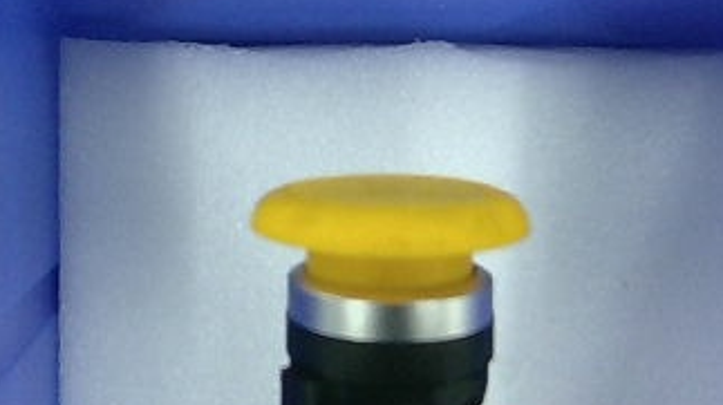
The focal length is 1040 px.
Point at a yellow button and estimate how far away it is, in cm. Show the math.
Location: (386, 236)
Endpoints: (269, 238), (522, 238)
Span in the image = 522 - 269 = 253 px
Actual span ~ 3.7 cm
Distance from the camera = focal length * actual span / span in the image = 1040 * 3.7 / 253 = 15.2 cm
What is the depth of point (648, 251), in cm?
24.1
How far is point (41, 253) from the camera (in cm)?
22.4
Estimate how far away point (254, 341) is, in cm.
24.1
